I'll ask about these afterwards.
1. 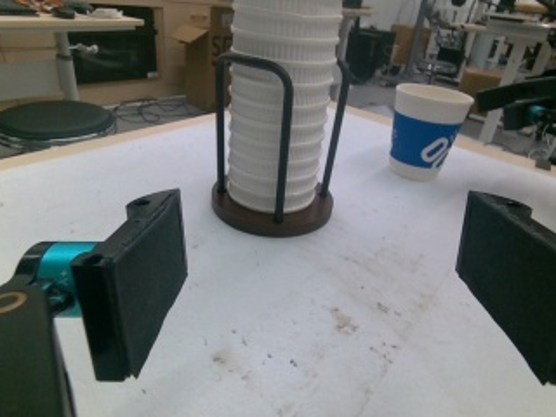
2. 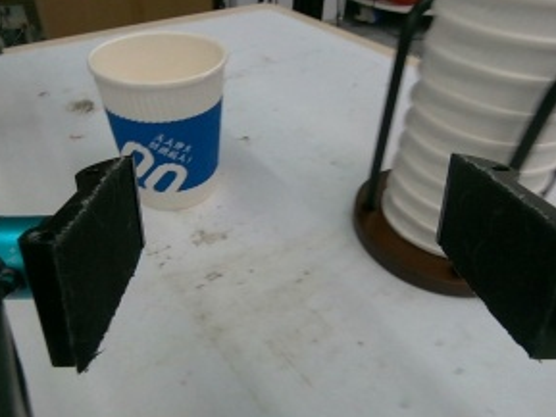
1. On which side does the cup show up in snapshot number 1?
right
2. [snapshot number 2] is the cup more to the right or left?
left
